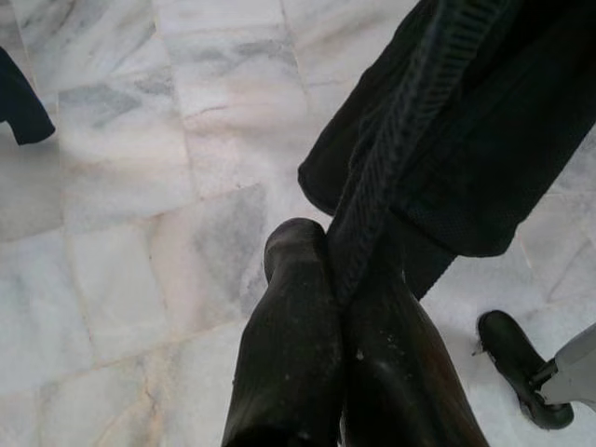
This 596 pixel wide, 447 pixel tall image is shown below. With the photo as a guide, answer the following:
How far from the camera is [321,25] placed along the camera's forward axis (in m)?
0.82

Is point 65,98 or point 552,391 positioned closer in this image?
point 552,391

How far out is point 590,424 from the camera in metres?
0.57

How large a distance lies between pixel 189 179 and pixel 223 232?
13.0 centimetres

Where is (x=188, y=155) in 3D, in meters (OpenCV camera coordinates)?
(-0.211, -0.145, 0.743)

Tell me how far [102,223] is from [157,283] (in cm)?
16.6

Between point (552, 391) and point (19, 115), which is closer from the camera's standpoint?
point (552, 391)

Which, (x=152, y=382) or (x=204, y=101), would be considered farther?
(x=204, y=101)

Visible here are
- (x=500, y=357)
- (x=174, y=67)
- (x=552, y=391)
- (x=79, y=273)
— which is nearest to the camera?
(x=552, y=391)

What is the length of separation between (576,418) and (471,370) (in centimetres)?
16.9

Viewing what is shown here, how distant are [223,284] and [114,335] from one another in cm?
21.2

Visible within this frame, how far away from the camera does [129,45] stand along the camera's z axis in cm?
82.5

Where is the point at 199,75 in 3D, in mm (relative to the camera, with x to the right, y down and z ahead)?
(-203, -325, 795)

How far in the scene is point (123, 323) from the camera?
66.3 centimetres

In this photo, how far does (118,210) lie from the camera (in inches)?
28.22

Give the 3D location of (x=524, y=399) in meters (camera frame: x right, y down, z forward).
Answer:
(0.353, 0.263, 0.564)

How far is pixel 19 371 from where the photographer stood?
653 millimetres

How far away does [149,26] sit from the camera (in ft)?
2.74

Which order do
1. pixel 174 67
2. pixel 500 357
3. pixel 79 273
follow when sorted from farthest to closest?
pixel 174 67, pixel 79 273, pixel 500 357

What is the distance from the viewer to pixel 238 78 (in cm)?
79.0

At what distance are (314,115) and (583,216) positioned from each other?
536 millimetres

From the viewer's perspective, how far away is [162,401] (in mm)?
629

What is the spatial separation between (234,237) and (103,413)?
368 mm
